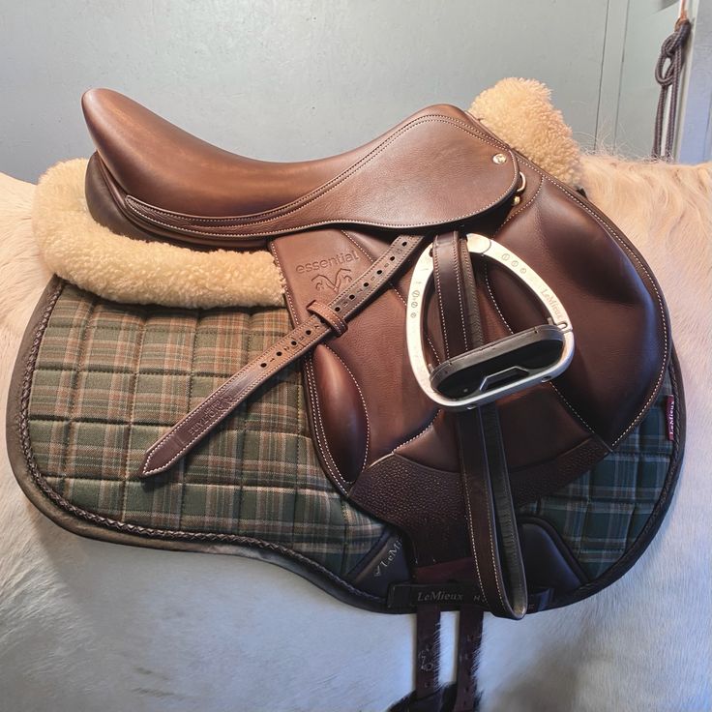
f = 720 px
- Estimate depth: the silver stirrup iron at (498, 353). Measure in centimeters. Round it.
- around 63 centimeters
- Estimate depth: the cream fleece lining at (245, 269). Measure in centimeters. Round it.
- around 72 centimeters
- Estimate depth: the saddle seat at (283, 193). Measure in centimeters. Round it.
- around 75 centimeters
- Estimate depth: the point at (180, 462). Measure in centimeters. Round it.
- around 68 centimeters
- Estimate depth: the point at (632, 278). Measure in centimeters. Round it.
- around 68 centimeters
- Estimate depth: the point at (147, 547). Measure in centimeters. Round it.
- around 68 centimeters
